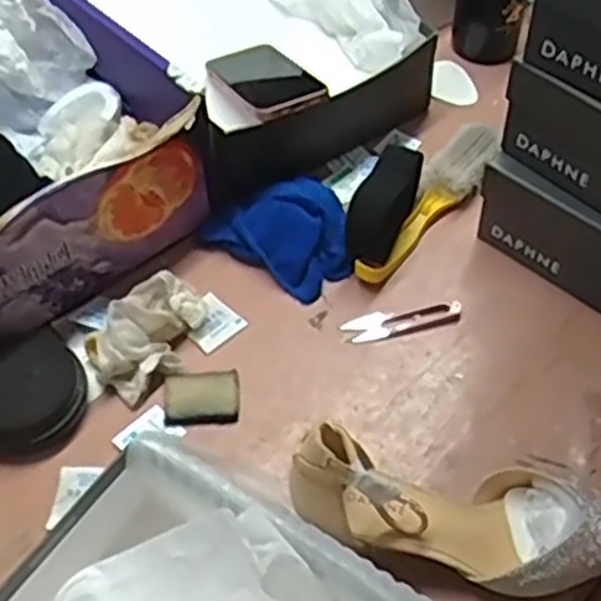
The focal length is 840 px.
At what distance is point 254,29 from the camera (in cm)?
89.6

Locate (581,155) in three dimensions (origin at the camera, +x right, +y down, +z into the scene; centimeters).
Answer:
(22.2, -11.4, 64.8)

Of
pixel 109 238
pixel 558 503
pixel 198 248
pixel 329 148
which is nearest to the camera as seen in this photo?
pixel 558 503

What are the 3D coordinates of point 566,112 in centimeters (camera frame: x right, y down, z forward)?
(20.6, -14.6, 63.6)

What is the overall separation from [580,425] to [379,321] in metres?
0.187

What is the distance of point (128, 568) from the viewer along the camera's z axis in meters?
0.522

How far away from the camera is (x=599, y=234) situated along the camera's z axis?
66.8 centimetres

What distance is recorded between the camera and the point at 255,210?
0.762 meters

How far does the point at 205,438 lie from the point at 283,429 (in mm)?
61

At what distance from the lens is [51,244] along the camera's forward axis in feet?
2.202

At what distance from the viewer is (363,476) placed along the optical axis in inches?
21.06

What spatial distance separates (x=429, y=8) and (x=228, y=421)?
560 millimetres

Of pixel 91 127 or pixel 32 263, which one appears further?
pixel 91 127

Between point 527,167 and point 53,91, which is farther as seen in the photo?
point 53,91

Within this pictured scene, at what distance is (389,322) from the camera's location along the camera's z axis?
0.723 meters

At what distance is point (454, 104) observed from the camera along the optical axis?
0.899 meters

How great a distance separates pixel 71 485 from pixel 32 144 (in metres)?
0.317

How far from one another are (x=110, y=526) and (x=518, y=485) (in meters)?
0.299

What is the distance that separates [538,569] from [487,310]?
24.7cm

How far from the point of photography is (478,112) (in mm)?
882

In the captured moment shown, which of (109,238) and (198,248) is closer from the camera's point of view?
(109,238)

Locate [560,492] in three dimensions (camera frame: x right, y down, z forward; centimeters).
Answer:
(18.3, 13.5, 58.0)

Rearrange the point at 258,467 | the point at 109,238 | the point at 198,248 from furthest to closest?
1. the point at 198,248
2. the point at 109,238
3. the point at 258,467
